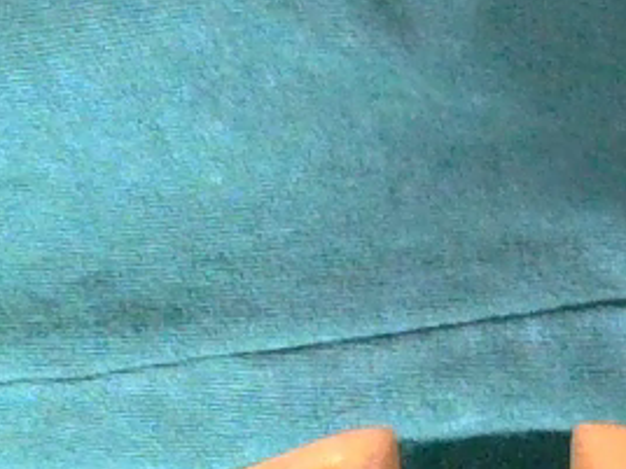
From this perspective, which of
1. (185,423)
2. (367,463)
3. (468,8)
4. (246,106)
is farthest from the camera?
(185,423)

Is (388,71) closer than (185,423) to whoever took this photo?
Yes

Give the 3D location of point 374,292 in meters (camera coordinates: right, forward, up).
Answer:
(0.010, 0.141, -0.009)

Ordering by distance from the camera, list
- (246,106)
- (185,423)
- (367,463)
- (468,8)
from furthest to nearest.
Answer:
(185,423)
(246,106)
(468,8)
(367,463)

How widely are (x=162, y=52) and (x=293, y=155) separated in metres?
0.027

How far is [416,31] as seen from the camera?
12.6 centimetres

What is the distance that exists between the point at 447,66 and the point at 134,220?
6.1 centimetres

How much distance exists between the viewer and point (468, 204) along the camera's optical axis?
129 millimetres

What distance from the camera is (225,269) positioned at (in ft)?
0.499

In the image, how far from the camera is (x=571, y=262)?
12.5cm

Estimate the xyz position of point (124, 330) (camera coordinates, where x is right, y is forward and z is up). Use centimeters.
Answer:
(-3.1, 16.5, -1.6)

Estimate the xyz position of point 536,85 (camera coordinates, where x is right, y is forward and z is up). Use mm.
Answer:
(30, 120, 20)

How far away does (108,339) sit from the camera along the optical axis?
16.7 centimetres

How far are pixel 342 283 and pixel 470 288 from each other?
0.021 meters

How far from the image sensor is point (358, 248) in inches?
5.50

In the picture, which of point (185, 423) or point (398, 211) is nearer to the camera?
point (398, 211)

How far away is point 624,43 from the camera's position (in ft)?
0.369

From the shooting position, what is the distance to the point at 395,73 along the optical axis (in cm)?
12.9

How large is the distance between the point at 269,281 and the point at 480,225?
0.037 metres

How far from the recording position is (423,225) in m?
0.134

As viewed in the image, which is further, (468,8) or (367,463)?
(468,8)

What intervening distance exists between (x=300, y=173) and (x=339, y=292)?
19mm

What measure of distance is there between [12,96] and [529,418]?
10.0 centimetres
